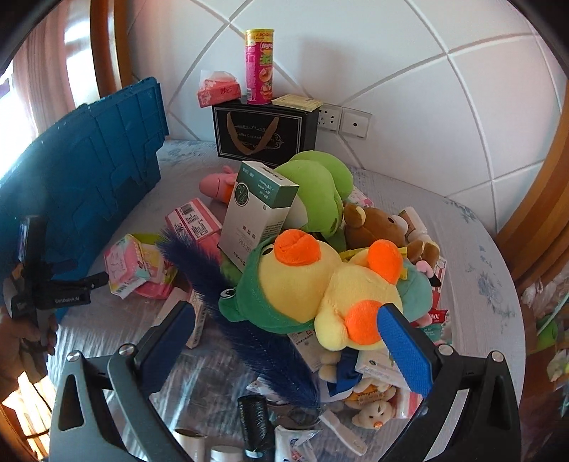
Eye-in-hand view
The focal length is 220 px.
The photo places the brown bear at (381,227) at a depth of 32.5 cm.
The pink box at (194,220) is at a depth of 38.9 cm.
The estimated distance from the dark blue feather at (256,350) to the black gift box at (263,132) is 49.4 cm.
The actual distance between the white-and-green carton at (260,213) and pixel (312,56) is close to 49.5 cm.
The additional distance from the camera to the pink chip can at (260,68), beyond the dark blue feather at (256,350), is 14.6 cm.
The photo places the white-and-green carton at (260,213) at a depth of 25.8 cm.
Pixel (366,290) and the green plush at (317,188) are 17.1 cm apart.
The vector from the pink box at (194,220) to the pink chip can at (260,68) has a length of 38.3 cm.
